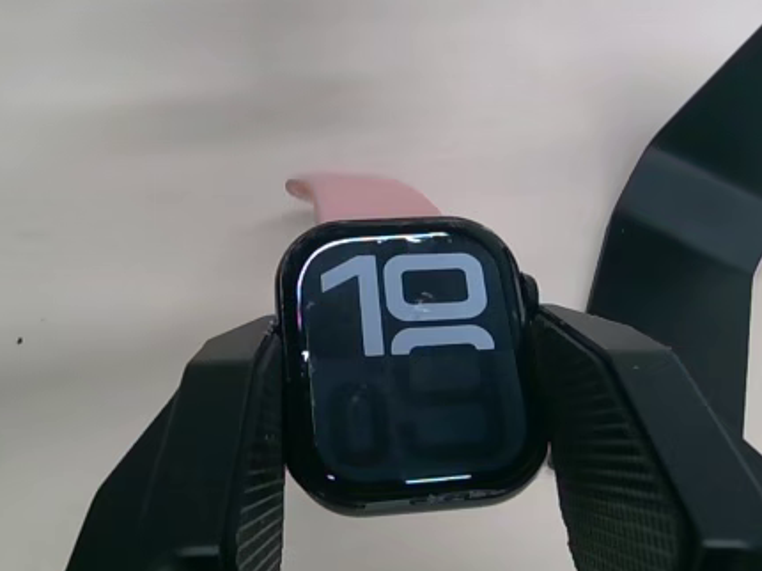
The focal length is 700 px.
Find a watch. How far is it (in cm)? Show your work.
Position in the image: (412, 405)
Edges: (400, 218), (420, 508)
Apparent span = √((420 - 400)² + (508 - 218)²) = 291 px
Real span ≈ 3.9 cm
Depth = focal length × real span / apparent span = 700 × 3.9 / 291 = 9.4 cm
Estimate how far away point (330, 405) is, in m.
0.089
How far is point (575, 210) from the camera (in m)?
0.237
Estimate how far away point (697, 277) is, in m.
0.227
